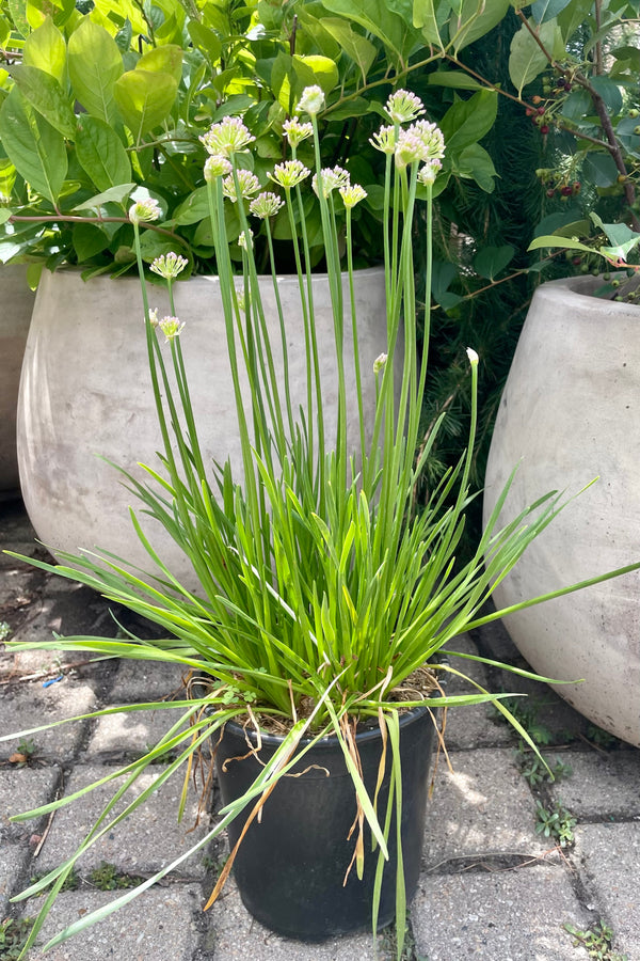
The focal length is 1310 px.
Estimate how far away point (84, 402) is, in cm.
137.0
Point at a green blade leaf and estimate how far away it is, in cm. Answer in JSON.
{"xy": [95, 69], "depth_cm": 112.0}
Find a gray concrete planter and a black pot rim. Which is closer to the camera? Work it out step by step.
Gray concrete planter: pixel (121, 404), depth ≈ 135.2 cm
Black pot rim: pixel (330, 739), depth ≈ 99.9 cm
Depths: 99.9 < 135.2
Answer: black pot rim
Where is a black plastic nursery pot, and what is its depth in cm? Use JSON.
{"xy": [320, 831], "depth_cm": 103.8}
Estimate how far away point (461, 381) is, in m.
1.471
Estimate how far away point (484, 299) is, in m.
1.485
